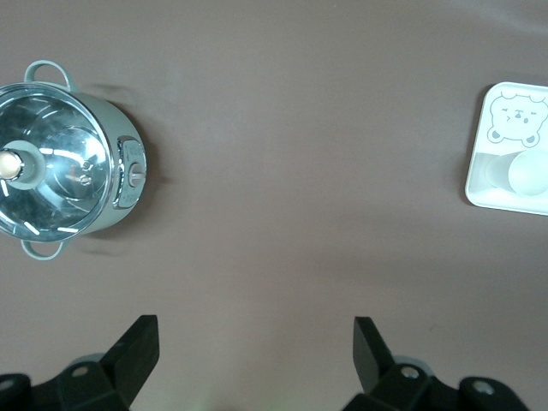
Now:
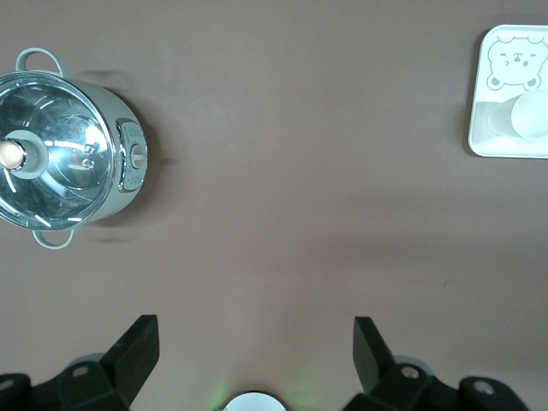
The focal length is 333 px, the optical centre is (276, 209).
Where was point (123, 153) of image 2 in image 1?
[122, 169]
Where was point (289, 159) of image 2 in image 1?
[287, 190]
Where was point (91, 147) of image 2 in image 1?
[89, 163]
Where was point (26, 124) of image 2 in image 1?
[27, 132]
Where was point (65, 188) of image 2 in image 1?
[61, 198]
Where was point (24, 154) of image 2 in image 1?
[21, 165]
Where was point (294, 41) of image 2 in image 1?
[303, 76]
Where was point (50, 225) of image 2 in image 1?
[39, 235]
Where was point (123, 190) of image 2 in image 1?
[118, 207]
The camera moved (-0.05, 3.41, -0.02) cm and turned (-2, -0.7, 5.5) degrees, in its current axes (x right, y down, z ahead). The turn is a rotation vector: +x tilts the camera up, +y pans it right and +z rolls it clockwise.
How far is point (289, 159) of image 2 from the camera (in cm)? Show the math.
Same point in image 1: (287, 190)
Lens distortion: small
Corrected for the turn = (287, 190) rotated by (2, 0.7, -5.5) degrees = (289, 177)
Parallax in y = 177 − 159 = 18 px
Pixels from centre = 177 − 209 = -32 px
Depth = (focal length × move down − pixels from centre × move ahead) ÷ parallax = (333 × 3.41 − (-32) × (-0.02)) ÷ 18 = (1135.53 − 0.64) ÷ 18 = 1134.89 ÷ 18 = 63.0 cm
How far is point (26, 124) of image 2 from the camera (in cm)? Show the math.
Same point in image 1: (27, 132)
Lens distortion: small
Corrected for the turn = (27, 132) rotated by (2, 0.7, -5.5) degrees = (25, 145)
Parallax in y = 145 − 124 = 21 px
Pixels from centre = 145 − 209 = -64 px
Depth = (focal length × move down − pixels from centre × move ahead) ÷ parallax = (333 × 3.41 − (-64) × (-0.02)) ÷ 21 = (1135.53 − 1.28) ÷ 21 = 1134.25 ÷ 21 = 54.0 cm
